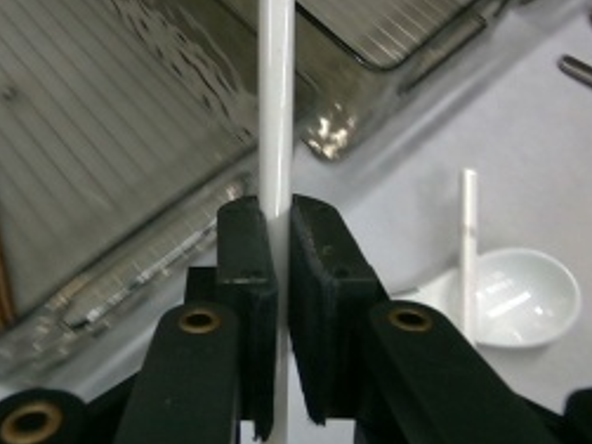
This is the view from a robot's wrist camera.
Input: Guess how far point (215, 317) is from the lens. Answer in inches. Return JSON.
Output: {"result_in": 2.7}
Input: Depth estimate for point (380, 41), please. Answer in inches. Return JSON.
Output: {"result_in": 11.9}
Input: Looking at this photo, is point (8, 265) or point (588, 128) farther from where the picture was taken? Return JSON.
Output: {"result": "point (588, 128)"}
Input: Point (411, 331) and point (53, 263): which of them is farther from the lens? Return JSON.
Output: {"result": "point (53, 263)"}
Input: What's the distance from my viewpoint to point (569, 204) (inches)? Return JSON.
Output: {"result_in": 11.2}
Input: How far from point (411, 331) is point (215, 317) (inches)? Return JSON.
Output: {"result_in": 1.0}
